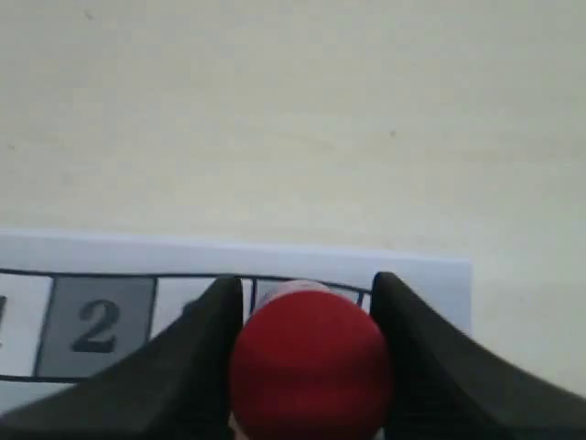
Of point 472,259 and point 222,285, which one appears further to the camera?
point 472,259

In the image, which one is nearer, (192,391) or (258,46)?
(192,391)

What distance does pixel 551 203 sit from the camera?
230 millimetres

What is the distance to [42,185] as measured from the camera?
0.733 feet

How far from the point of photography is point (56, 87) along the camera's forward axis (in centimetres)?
23.9

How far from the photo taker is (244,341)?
0.096 m

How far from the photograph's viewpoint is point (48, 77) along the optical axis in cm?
24.1

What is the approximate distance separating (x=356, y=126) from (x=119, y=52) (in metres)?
0.134

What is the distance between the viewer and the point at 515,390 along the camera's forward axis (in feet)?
0.211

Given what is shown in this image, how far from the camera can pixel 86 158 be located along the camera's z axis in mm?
228

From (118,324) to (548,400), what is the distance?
0.186m

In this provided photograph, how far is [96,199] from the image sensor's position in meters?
0.222

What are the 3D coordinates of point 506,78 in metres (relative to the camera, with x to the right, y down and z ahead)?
(0.118, -0.068, 0.250)

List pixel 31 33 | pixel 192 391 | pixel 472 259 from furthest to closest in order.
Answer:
pixel 31 33 → pixel 472 259 → pixel 192 391

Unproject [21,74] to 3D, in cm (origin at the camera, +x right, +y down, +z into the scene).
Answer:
(-14.3, -6.7, 24.1)

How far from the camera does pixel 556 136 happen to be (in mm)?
241

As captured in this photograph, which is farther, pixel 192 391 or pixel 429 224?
pixel 429 224

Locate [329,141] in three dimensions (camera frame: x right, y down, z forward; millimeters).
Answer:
(19, -32, 236)

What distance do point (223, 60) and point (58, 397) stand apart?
0.701 feet

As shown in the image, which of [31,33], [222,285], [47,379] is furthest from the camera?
[31,33]

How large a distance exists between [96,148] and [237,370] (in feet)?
0.567

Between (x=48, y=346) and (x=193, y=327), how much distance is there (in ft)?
0.499

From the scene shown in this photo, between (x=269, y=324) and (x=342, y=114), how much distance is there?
0.164 meters
